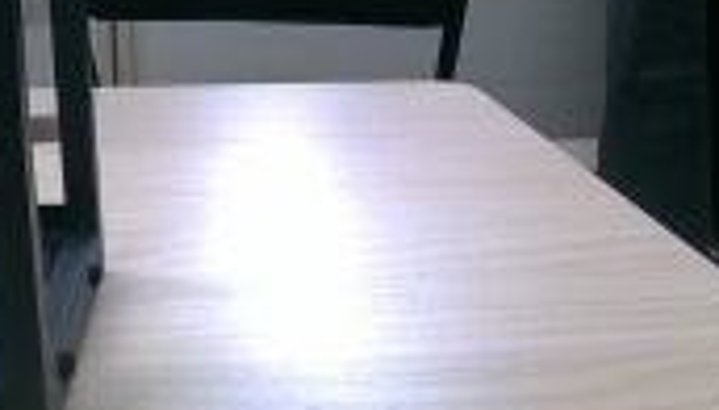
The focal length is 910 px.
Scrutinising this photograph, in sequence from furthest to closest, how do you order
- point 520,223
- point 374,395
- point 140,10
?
point 140,10
point 520,223
point 374,395

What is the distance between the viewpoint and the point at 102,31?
5.156 ft

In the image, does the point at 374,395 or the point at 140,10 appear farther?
the point at 140,10

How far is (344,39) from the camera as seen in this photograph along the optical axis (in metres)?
1.63

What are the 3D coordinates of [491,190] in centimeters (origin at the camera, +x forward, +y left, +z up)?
(42.3, -5.7, 0.7)

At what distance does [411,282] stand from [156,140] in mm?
209

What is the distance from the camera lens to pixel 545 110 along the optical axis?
71.33 inches

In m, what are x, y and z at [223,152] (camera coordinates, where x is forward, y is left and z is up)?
(0.460, 0.070, 0.027)

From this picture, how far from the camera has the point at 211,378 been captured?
255 millimetres

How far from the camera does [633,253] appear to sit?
0.36 m

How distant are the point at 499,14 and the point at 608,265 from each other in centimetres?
143.8

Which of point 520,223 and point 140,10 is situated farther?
point 140,10

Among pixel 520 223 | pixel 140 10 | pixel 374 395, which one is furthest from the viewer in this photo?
pixel 140 10

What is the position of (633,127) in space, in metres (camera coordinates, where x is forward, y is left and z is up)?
(1.430, -0.399, 0.116)

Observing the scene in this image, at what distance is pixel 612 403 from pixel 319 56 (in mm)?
1420

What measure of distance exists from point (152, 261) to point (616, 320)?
0.518 feet

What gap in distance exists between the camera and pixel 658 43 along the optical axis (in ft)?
4.55

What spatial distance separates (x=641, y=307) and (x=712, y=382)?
4.8 cm

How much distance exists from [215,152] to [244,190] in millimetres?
62

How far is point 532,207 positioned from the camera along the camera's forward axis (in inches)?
16.00

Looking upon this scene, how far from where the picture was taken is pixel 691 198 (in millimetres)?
1433

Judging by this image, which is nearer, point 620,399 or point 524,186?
point 620,399

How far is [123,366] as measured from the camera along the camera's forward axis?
0.26 m
